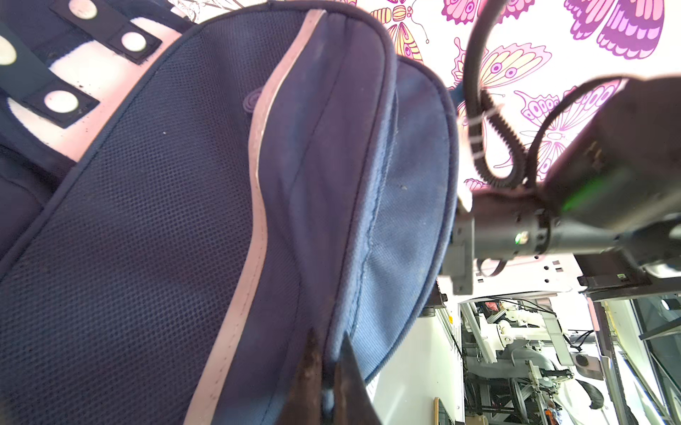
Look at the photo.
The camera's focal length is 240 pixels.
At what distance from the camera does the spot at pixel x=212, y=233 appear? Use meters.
0.126 m

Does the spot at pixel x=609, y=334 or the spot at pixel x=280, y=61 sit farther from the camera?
the spot at pixel x=609, y=334

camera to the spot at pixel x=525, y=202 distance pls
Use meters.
0.183 m

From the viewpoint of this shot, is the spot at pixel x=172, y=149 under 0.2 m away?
yes

